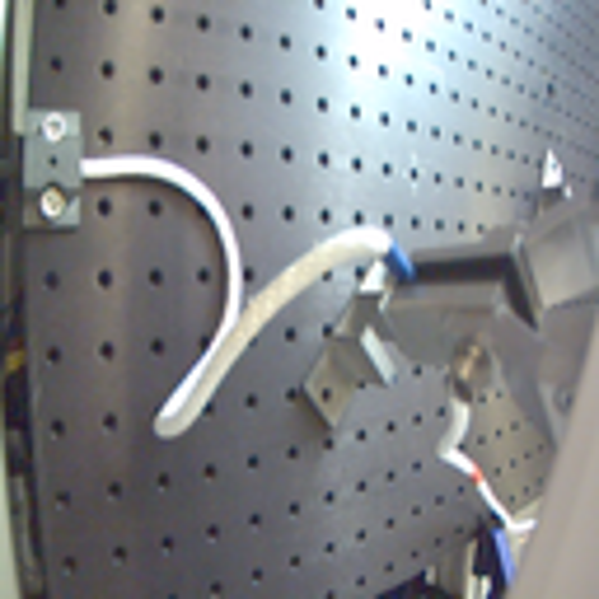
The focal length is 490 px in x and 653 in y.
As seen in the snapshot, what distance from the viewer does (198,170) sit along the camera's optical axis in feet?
0.756

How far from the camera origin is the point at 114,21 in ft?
0.670

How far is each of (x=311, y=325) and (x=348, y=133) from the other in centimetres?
8.8

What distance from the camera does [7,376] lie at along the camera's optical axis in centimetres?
59.4

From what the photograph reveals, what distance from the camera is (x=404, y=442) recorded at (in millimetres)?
309

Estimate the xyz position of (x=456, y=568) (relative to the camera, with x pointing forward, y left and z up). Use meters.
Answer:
(0.382, -0.130, -0.170)

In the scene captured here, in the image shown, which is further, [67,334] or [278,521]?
[278,521]

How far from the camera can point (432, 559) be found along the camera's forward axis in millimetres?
329

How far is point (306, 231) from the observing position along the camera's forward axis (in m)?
0.265

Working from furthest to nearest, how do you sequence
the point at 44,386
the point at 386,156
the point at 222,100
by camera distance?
the point at 386,156, the point at 222,100, the point at 44,386

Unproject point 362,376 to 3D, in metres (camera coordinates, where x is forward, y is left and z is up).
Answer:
(0.275, -0.033, -0.031)

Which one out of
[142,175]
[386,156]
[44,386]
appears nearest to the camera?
[44,386]

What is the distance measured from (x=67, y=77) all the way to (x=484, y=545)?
0.367 meters

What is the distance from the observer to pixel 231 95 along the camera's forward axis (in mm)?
239

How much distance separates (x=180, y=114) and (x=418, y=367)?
19.1 cm

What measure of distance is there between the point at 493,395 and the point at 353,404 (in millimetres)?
146

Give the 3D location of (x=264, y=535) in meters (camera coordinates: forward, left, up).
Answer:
(0.251, 0.021, -0.093)

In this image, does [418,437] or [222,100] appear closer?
[222,100]

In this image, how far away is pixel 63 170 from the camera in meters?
0.189

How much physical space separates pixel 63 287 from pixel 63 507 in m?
0.073

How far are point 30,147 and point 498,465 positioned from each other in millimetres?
365

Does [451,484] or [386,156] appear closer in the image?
[386,156]

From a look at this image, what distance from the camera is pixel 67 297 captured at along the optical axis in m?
0.196
